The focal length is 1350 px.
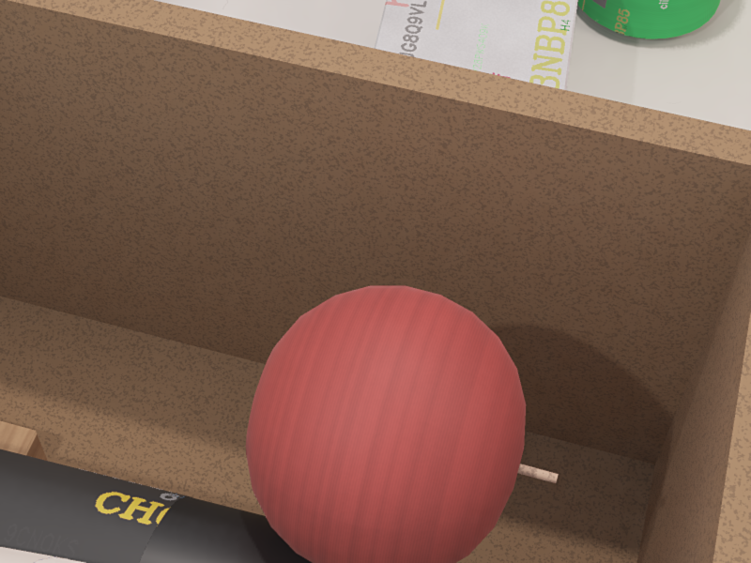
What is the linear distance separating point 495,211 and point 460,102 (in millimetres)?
46

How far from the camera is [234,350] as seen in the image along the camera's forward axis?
519 mm

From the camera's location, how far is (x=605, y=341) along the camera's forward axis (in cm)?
44.6

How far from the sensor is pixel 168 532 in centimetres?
35.2

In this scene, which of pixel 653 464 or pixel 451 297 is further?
pixel 653 464

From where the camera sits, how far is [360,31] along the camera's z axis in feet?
2.071

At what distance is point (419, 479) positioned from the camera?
32.0cm

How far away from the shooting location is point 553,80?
0.514 metres

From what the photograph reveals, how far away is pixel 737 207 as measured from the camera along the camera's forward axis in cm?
37.8

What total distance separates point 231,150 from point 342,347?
0.114 metres

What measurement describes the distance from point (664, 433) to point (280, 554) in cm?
18.0

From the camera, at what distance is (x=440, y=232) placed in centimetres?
42.4

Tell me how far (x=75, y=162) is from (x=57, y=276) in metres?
0.075

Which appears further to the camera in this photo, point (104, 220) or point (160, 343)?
point (160, 343)

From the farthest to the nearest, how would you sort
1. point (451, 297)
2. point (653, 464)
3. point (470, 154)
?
point (653, 464) > point (451, 297) > point (470, 154)

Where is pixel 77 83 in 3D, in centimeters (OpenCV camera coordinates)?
(-9.2, -6.1, 41.6)

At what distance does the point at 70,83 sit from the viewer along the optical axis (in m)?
0.417

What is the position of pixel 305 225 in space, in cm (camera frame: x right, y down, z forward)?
(-2.3, -1.8, 44.2)

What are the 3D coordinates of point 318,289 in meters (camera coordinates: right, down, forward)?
(-0.020, 0.003, 0.469)

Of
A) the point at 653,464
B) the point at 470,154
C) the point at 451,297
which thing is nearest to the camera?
the point at 470,154

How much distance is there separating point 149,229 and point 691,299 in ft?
0.606

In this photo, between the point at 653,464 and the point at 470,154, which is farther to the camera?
the point at 653,464
